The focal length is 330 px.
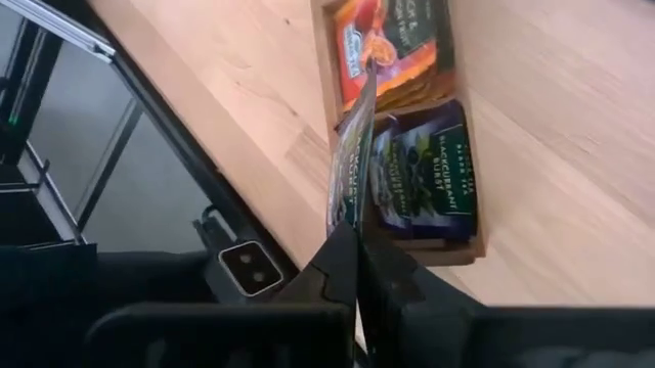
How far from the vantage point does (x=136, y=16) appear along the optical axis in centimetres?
36.9

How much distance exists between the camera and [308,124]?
10.64 inches

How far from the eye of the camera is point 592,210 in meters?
0.186

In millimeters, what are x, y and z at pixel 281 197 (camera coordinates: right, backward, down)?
(-39, -287, 12)

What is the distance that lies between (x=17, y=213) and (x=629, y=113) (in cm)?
272.7

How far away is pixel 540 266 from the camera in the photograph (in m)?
0.199

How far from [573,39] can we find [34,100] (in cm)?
62.5

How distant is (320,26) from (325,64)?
0.025m

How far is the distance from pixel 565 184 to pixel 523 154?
2.8cm

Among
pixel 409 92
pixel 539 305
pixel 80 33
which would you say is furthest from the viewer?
pixel 80 33

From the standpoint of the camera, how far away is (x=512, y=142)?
8.01 inches

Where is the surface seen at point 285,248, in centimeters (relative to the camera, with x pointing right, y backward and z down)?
(-3.6, -28.9, 5.7)

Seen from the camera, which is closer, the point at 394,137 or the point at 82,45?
the point at 394,137

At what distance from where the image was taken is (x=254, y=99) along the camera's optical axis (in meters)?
0.296

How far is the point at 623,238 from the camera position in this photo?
180mm

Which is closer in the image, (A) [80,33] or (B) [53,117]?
(A) [80,33]

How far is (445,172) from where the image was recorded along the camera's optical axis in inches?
6.52

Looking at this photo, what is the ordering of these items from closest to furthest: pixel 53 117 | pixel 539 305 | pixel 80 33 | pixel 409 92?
1. pixel 409 92
2. pixel 539 305
3. pixel 80 33
4. pixel 53 117

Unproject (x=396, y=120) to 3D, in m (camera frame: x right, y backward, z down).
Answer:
(0.038, -0.183, -0.035)

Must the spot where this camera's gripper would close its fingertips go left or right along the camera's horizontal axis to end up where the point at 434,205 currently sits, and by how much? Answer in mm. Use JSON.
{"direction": "right", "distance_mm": 44}

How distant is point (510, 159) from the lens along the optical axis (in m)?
0.204

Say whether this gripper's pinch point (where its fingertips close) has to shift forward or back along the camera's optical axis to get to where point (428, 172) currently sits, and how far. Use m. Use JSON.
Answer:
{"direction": "forward", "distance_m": 0.062}

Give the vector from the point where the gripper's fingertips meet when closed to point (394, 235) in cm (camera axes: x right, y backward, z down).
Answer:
(2.7, -7.6, 1.1)

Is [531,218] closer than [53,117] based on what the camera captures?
Yes

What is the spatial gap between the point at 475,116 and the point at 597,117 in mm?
63

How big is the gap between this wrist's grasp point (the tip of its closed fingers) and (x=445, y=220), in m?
0.076

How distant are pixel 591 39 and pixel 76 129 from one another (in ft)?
7.671
